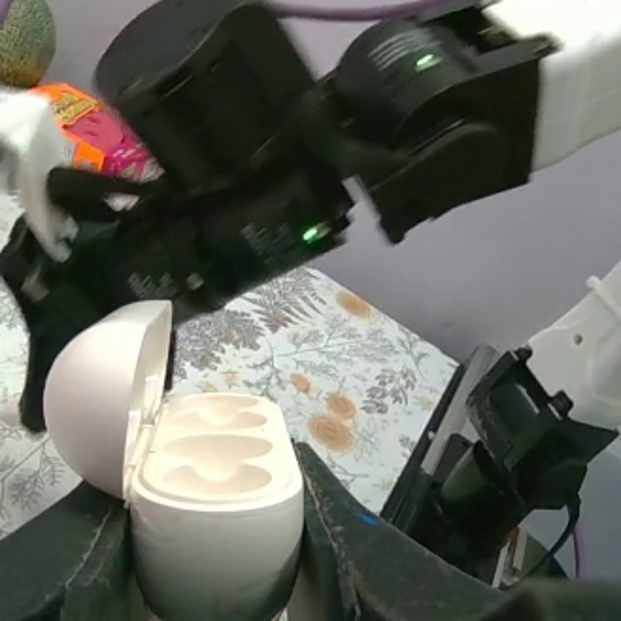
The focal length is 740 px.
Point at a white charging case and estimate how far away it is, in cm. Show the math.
Position in the image: (201, 467)
Edges: (105, 319), (275, 618)
Apparent size = √((275 − 105)² + (618 − 319)²) = 344 px
Real size ≈ 5.1 cm
Depth = focal length × real size ÷ apparent size = 740 × 5.1 ÷ 344 = 11.0 cm
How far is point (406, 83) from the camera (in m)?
0.28
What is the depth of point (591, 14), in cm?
28.7
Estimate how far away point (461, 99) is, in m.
0.27
